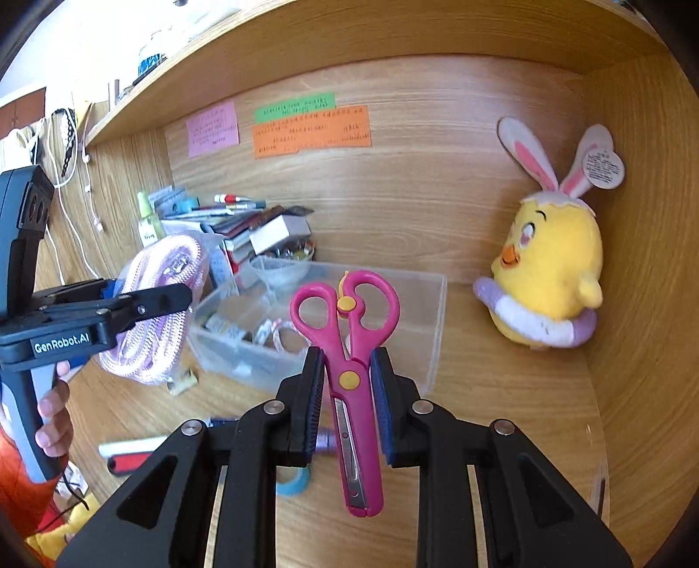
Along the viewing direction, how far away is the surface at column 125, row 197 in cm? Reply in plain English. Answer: 39.9 centimetres from the camera.
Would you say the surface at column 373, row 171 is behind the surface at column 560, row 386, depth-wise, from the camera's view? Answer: yes
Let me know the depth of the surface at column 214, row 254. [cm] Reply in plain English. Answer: About 41.0 centimetres from the camera.
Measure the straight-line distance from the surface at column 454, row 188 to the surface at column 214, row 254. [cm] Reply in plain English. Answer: Approximately 38.5 centimetres.
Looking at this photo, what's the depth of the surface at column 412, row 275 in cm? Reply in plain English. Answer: The depth is 30.3 centimetres.
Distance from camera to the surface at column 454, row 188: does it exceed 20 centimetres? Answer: yes
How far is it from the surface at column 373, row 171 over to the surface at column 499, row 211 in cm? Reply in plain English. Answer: That's roughly 19.3 centimetres.
